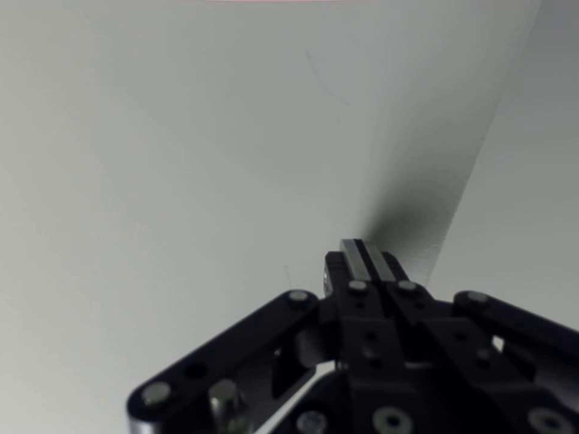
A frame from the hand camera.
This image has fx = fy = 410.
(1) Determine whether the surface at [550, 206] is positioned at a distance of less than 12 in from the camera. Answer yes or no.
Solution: no
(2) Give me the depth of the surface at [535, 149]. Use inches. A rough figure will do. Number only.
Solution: 26
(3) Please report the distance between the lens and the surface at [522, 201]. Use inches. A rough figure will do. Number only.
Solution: 26
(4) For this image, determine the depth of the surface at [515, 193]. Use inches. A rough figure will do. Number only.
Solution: 25
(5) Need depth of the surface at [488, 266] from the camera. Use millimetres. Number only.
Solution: 631
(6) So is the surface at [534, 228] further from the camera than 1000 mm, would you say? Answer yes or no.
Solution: no
